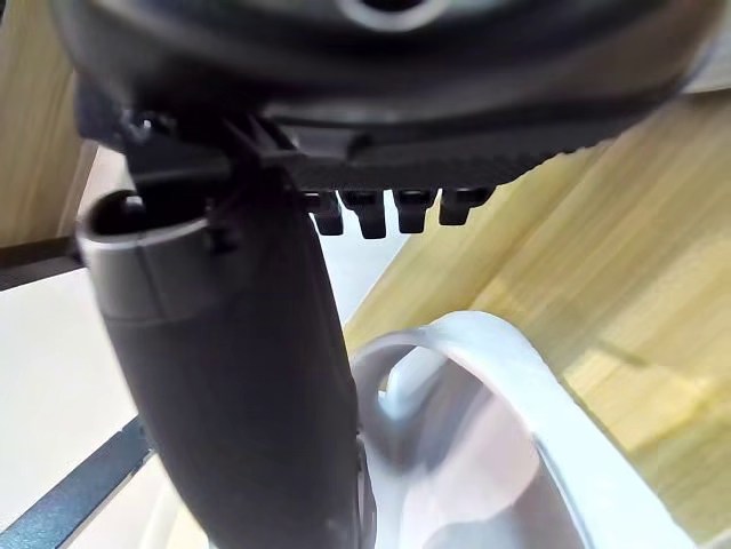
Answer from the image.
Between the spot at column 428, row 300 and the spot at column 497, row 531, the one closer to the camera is the spot at column 497, row 531.
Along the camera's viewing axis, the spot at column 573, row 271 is 17.0 cm out.
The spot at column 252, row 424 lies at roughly 6.1 cm from the camera.
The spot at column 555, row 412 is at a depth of 12.0 cm.
